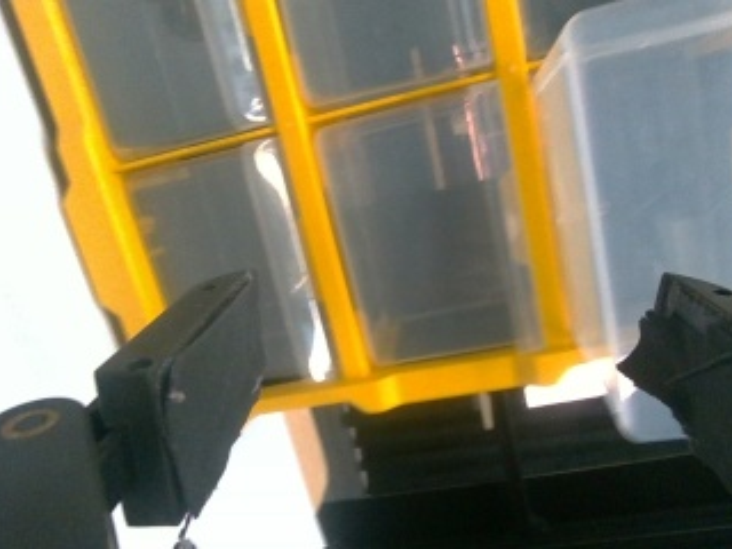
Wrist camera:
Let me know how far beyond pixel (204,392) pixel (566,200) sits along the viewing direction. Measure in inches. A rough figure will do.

Approx. 5 inches.

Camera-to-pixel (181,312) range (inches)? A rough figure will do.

Approx. 3 inches.

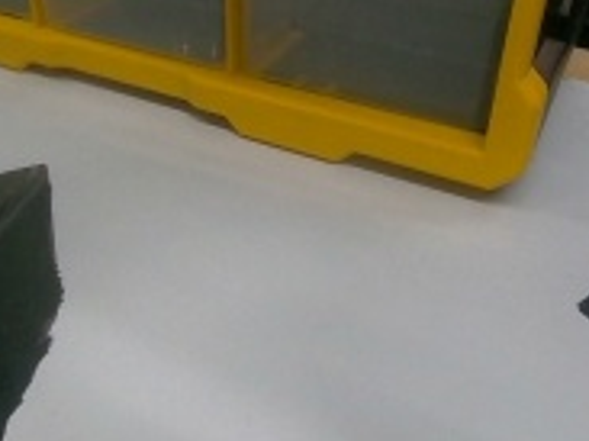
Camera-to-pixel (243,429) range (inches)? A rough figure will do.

Approx. 8 inches.

